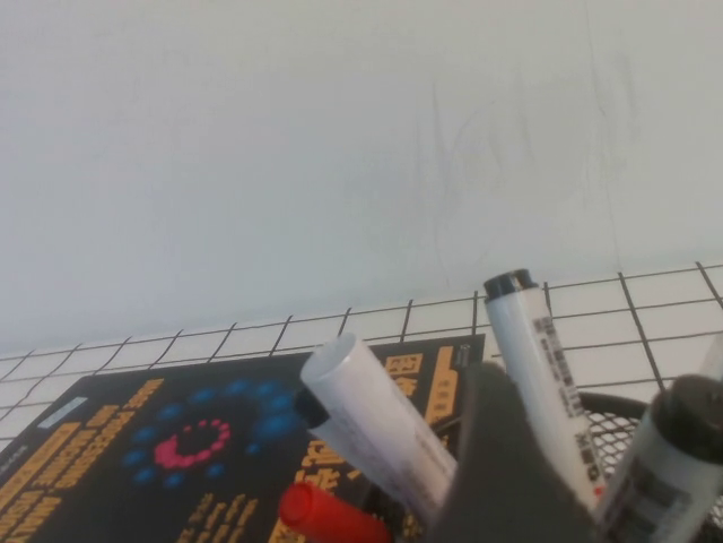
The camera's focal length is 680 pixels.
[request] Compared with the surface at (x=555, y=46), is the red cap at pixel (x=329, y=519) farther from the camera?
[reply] nope
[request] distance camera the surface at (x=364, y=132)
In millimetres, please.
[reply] 453 millimetres
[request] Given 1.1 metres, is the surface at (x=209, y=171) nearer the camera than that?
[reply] yep
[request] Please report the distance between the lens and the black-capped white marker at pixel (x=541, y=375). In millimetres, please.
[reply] 173 millimetres
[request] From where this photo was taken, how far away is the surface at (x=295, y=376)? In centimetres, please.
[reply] 37.4 centimetres
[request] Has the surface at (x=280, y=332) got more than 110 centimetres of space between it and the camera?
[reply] nope
